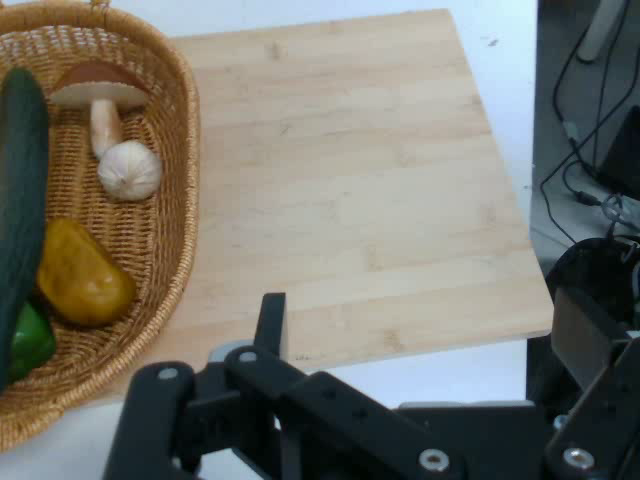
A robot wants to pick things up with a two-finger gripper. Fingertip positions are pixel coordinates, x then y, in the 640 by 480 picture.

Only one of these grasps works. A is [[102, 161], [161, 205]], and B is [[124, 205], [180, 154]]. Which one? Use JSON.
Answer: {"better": "A", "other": "blocked"}

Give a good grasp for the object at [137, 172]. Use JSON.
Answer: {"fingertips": [[129, 217], [151, 145]]}

